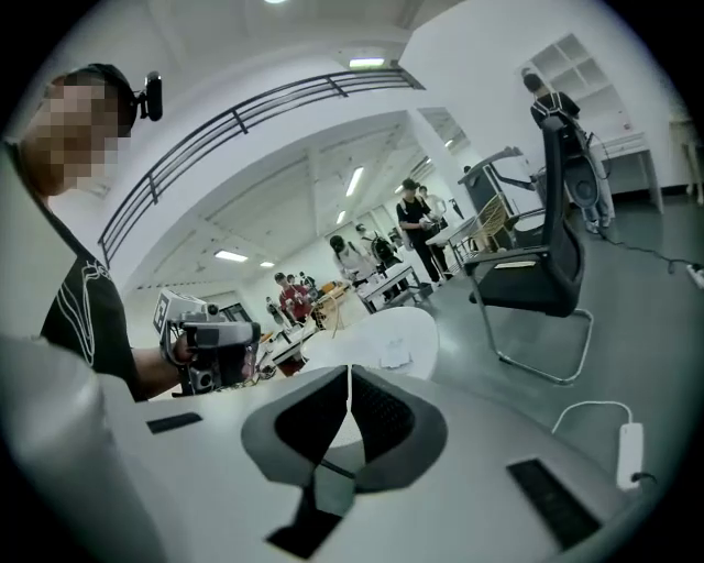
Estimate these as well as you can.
1. Hey, which is nearer the camera, the point at [268, 201] or the point at [260, 142]?
point at [260, 142]
2. Can you tell how far the point at [482, 298] is from the camera in meters?
0.65
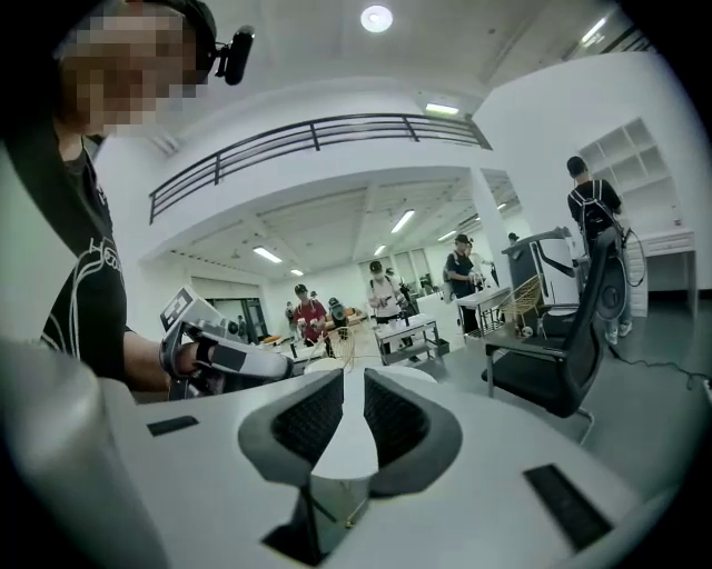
3. Hey, which is nearer the camera, the point at [253, 198] or the point at [365, 200]?
point at [253, 198]
4. Can you tell how far the point at [305, 135] is from the camera in meters?
1.89
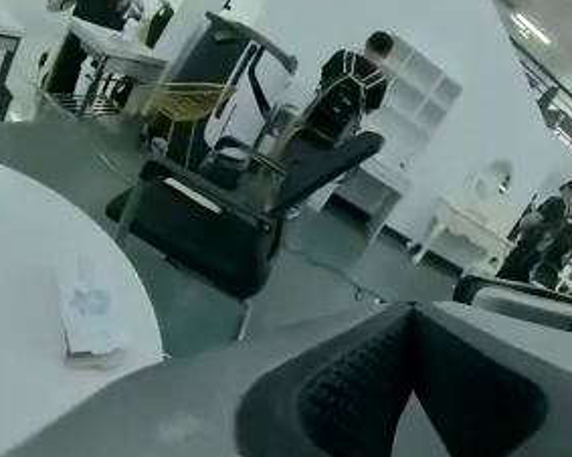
5. Hey, which is nearer the camera, the point at [429, 98] or the point at [281, 57]?
point at [281, 57]
6. Can you tell how far the point at [425, 49] is from the camera in meters?
2.61
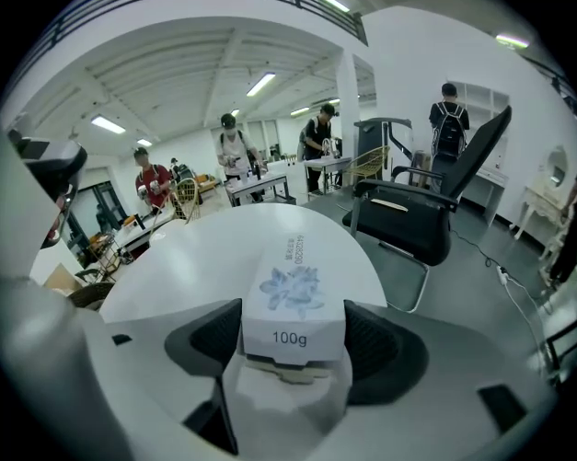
7. Hey, which is nearer the camera, the point at [169, 245] or the point at [346, 197]?
point at [169, 245]
8. Can you tell how far the point at [168, 241] is from the camera in meters?
0.29
